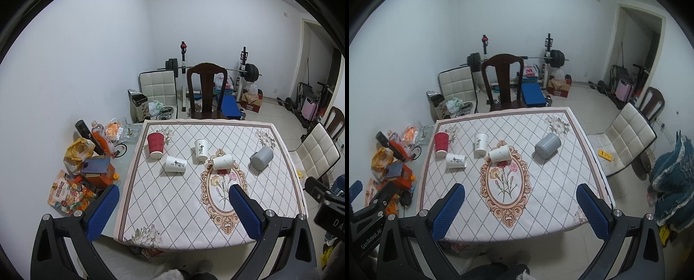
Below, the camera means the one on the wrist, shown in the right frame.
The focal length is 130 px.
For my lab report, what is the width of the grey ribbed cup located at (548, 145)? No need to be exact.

8 cm

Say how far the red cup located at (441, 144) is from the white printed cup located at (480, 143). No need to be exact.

21 cm

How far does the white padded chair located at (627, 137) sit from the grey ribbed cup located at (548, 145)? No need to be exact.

84 cm

